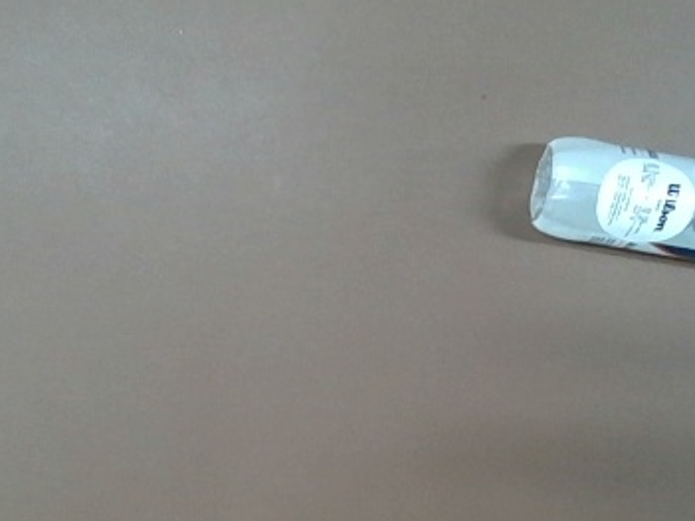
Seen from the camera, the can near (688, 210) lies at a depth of 22 inches.
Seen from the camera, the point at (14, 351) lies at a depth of 26 inches.
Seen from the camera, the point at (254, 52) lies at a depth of 25 inches.
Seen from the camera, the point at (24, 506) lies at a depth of 26 inches.
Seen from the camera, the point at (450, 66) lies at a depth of 25 inches.
